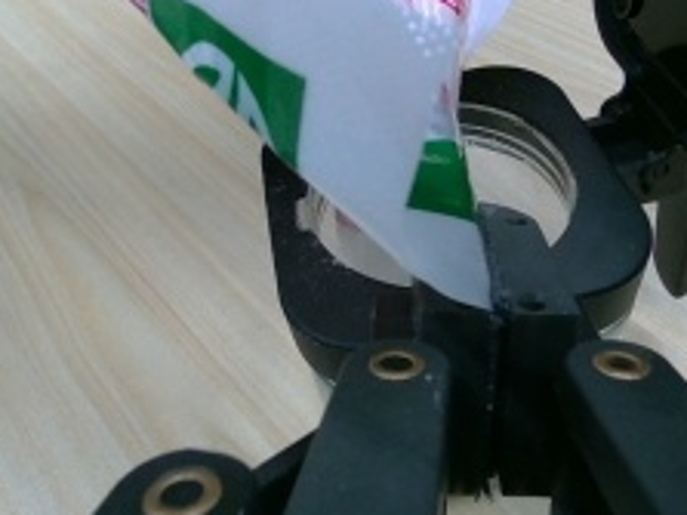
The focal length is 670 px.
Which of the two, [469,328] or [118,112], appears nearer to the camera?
[469,328]

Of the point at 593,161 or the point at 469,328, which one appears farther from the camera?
the point at 593,161

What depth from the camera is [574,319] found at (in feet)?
0.256

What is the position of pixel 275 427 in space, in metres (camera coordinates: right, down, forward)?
(-0.019, 0.049, 0.201)

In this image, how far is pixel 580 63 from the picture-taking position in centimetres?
29.1

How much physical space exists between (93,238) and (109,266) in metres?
0.017

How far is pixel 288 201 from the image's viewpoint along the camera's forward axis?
0.145 meters

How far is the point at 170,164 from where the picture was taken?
0.930ft

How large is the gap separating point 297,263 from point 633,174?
73 mm

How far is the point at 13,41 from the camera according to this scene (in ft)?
1.200

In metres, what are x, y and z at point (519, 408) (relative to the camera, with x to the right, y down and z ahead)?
(0.021, 0.018, 0.080)

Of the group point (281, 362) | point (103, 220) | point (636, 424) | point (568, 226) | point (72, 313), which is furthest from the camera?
point (103, 220)

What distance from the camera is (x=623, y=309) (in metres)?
0.125

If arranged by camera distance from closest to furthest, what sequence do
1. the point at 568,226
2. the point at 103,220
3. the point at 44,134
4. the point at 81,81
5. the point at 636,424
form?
the point at 636,424 → the point at 568,226 → the point at 103,220 → the point at 44,134 → the point at 81,81

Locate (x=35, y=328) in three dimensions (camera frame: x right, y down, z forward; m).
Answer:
(-0.103, 0.023, 0.238)

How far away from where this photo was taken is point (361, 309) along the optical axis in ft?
0.338

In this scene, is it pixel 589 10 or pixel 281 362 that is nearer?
pixel 281 362

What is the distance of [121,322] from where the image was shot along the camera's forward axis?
23.4cm

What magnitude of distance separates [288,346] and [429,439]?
158 millimetres

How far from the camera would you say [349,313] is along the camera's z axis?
10.3 centimetres

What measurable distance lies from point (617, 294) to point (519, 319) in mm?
44

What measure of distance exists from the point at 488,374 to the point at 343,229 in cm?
6.3

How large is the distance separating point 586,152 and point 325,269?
63 millimetres
